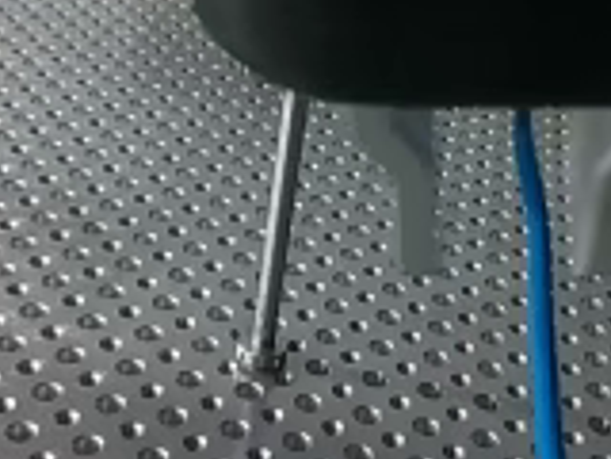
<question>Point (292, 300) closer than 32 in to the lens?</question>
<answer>Yes.</answer>
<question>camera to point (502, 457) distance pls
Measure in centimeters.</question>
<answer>38.3 cm.</answer>
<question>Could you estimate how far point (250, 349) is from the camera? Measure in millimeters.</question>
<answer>408 mm.</answer>
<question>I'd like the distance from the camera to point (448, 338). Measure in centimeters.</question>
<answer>43.9 cm.</answer>
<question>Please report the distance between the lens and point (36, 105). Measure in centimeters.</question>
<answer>56.4 cm.</answer>
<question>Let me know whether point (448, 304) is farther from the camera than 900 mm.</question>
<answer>No.</answer>
